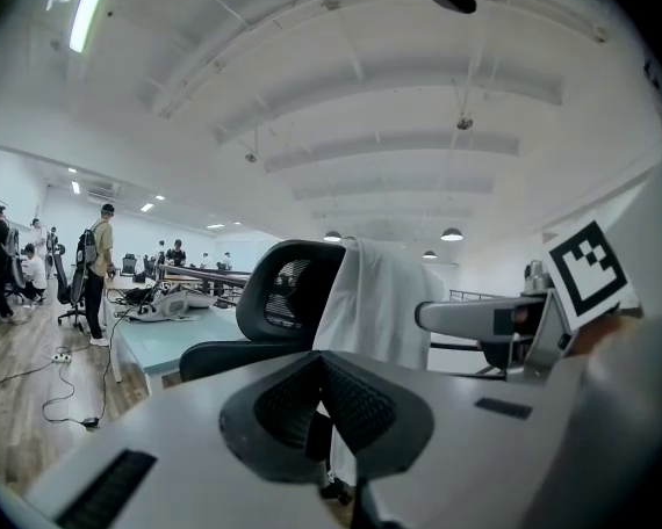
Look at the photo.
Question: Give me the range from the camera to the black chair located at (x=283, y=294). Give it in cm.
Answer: 27.5 cm

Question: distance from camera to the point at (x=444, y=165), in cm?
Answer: 309.6 cm

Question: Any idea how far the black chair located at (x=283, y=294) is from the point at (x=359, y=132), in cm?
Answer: 355.8 cm

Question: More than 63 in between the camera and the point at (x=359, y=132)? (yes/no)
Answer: yes

